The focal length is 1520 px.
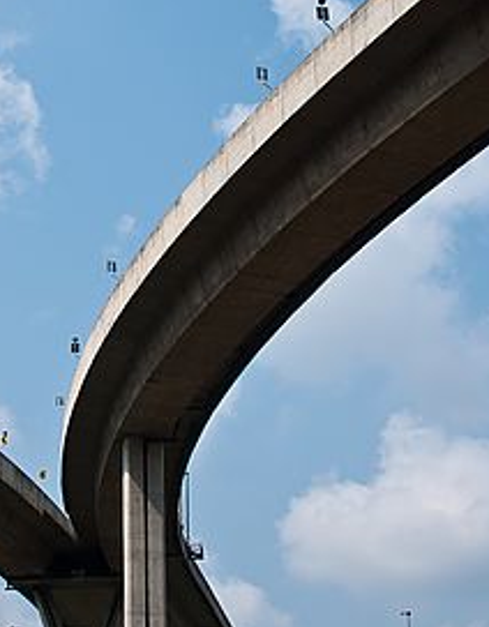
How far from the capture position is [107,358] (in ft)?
174

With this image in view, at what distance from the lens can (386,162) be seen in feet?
125

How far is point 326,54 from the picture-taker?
36.4 meters

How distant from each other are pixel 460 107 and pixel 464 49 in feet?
6.83

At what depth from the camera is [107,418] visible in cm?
5879

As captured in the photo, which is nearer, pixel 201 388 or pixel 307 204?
pixel 307 204

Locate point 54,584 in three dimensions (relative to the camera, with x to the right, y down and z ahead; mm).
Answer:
(-9574, 13649, 75994)

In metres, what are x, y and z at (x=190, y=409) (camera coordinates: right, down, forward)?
(-1.99, 3.51, 55.75)

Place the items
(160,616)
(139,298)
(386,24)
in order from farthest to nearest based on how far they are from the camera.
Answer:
(160,616) → (139,298) → (386,24)

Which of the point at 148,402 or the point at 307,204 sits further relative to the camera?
the point at 148,402

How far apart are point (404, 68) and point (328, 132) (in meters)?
3.71

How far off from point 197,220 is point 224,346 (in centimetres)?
755

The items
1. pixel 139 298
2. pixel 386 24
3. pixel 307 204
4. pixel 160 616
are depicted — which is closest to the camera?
pixel 386 24

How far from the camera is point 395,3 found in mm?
33525

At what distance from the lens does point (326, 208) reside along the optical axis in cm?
4073

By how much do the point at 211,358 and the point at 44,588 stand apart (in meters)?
30.2

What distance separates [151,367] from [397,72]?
18.7 m

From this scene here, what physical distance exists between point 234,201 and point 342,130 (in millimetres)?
5074

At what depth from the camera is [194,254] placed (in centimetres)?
4574

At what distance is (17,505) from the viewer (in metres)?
67.1

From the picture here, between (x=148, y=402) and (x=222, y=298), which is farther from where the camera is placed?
(x=148, y=402)

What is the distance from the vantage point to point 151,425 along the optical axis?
57.0 m

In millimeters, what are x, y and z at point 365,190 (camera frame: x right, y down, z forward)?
(3133, -3205, 39855)
